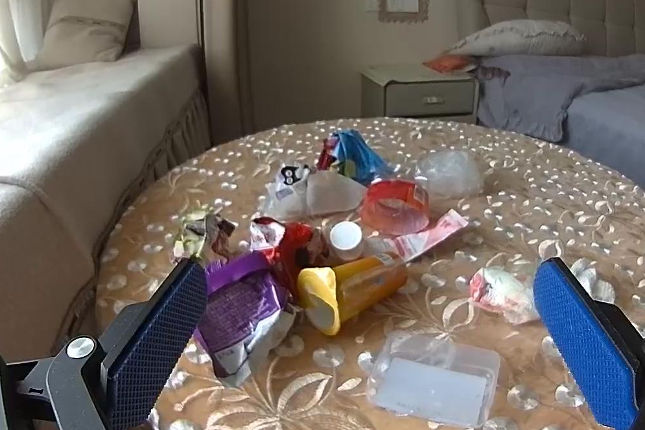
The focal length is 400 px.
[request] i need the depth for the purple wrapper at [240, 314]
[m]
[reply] roughly 0.267 m
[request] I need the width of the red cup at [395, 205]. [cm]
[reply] roughly 7.5 cm
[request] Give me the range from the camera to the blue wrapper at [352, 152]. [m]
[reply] roughly 0.509 m
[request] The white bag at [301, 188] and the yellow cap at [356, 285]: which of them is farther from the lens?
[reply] the white bag
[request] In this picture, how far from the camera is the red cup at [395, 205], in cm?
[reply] roughly 42.6 cm
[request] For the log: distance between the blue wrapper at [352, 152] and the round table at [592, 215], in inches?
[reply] roughly 13.2 in
